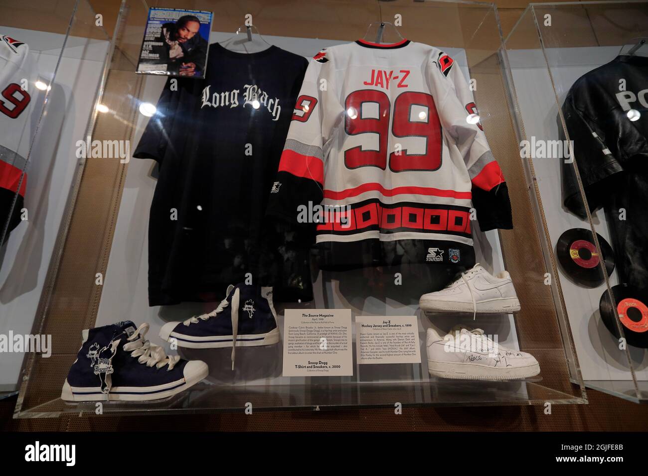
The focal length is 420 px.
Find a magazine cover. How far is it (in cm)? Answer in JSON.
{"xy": [175, 43], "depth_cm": 139.8}
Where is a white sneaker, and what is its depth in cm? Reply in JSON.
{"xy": [476, 357], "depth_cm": 111.7}
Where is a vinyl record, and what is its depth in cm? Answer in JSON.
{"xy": [583, 256], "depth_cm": 128.8}
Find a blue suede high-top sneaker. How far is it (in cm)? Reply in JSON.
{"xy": [127, 367], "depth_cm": 107.5}
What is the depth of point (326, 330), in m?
1.133
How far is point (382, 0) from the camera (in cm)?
156.0
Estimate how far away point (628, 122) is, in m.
1.363
